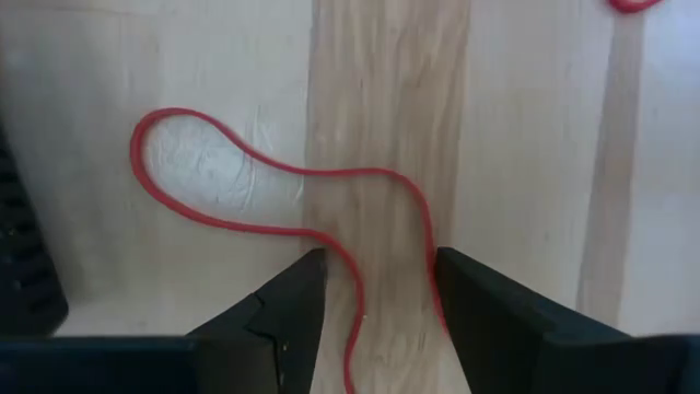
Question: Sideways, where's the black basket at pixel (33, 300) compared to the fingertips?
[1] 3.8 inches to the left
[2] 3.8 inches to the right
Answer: 1

